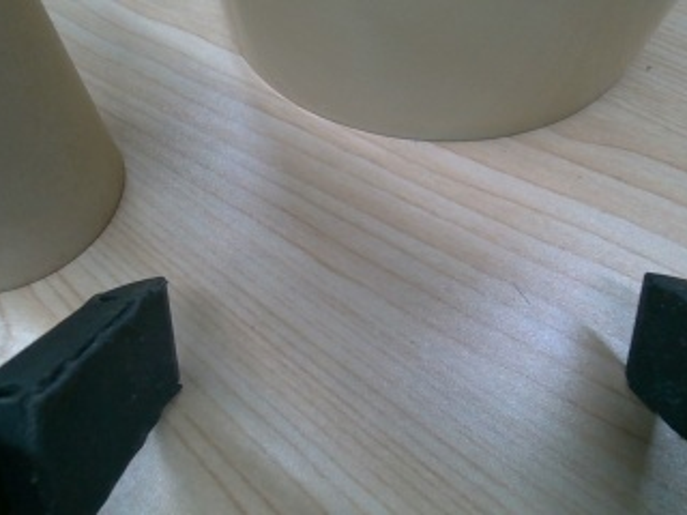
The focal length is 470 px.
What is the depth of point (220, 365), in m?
0.096
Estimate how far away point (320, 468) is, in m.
0.087
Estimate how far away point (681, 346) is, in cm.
7.0
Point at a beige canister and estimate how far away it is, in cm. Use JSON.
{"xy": [413, 69], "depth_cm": 10.5}
